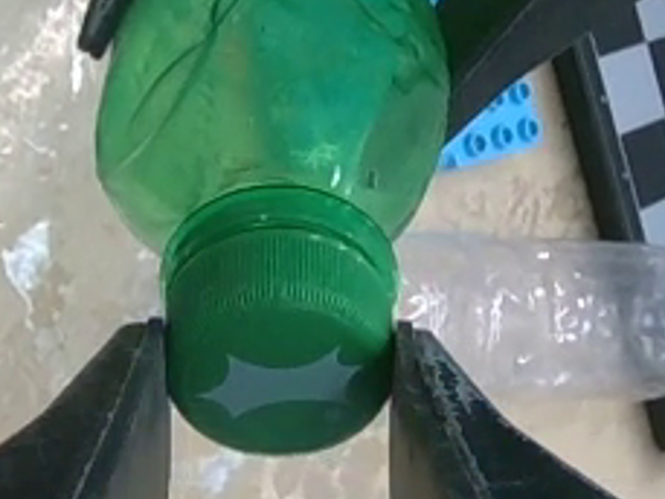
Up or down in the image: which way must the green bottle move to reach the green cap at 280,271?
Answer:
down
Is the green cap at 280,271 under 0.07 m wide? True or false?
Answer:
true
